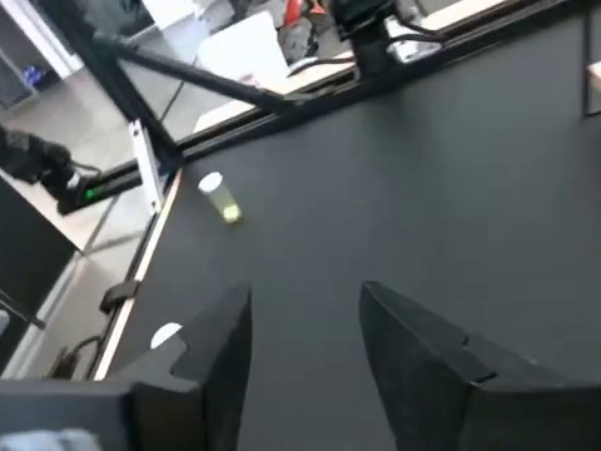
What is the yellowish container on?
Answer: The yellowish container is on the black tabletop.
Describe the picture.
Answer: Two dark gripper fingers reach over a black tabletop edged by a dark frame, with a small yellowish container with a white end near the far left corner.
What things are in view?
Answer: Gripper fingers, a black tabletop, a small container, a white round object, a dark metal frame
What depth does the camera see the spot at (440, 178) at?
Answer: 40.8 cm
